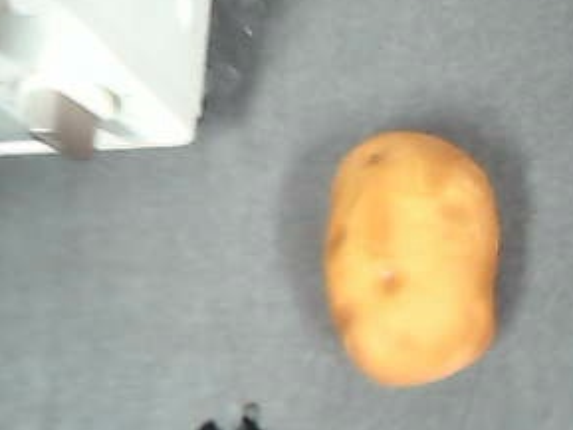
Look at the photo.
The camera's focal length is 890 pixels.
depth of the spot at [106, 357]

14.6 inches

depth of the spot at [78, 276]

15.2 inches

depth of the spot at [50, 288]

15.3 inches

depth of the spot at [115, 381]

14.5 inches

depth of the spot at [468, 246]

11.8 inches

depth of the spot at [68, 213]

15.6 inches

